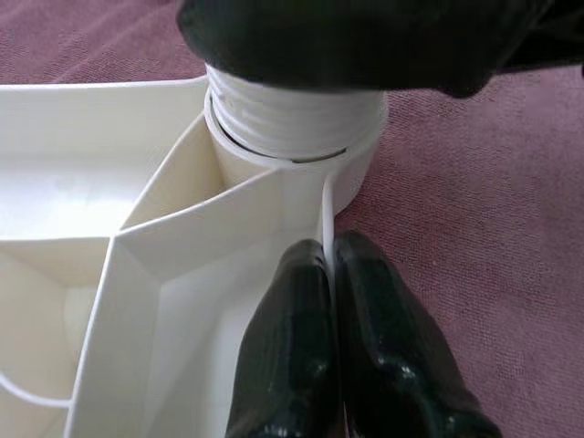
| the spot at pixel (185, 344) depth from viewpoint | 0.141 metres. |
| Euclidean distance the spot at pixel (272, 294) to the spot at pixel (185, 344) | 0.082 metres. |
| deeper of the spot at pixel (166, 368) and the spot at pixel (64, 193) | The spot at pixel (64, 193). |
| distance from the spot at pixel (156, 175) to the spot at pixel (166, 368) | 0.071 metres. |
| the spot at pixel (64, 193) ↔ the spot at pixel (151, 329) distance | 0.098 metres. |
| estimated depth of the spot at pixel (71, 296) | 0.161 metres. |
